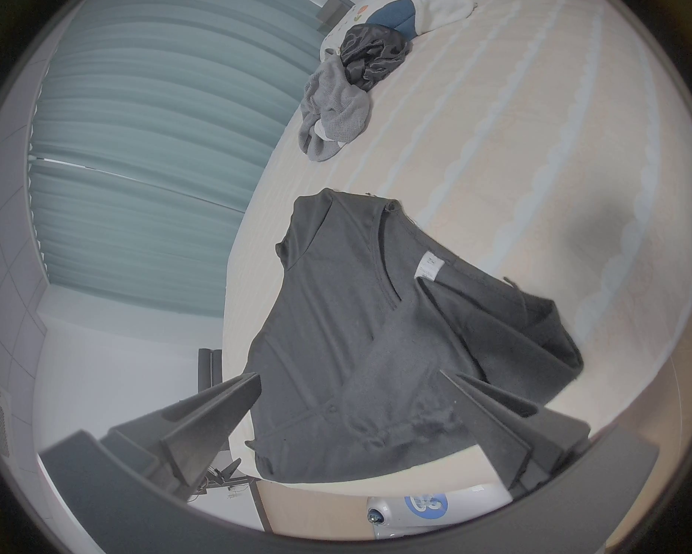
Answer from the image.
**Question:** Depth to the spot at (474, 282), please. Answer in inches. Round it.
**Answer:** 5

**Question:** What's the z-distance of the spot at (519, 300) from the camera? Answer in inches. Round it.
**Answer:** 4

**Question:** Estimate the distance from the camera to the spot at (480, 216). Answer in inches. Round it.
**Answer:** 5

**Question:** If I'm looking through this camera, how far away is the spot at (428, 409)? Answer in inches. Round it.
**Answer:** 5

**Question:** Tell me the distance from the viewpoint to the spot at (192, 332). Answer in inches. Round it.
**Answer:** 78

**Question:** What is the distance between the camera and the spot at (499, 336)? Answer in inches. Round it.
**Answer:** 4

